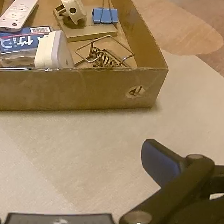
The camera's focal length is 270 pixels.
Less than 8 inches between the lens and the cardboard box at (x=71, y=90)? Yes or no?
No

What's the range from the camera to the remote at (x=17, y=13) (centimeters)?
About 35.7 centimeters

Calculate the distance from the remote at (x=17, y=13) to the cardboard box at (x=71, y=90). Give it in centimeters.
About 16.9 centimeters

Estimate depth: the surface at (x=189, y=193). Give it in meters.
About 0.080 meters

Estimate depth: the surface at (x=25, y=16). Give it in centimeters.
About 36.0 centimeters

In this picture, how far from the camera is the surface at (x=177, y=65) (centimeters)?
About 40.3 centimeters

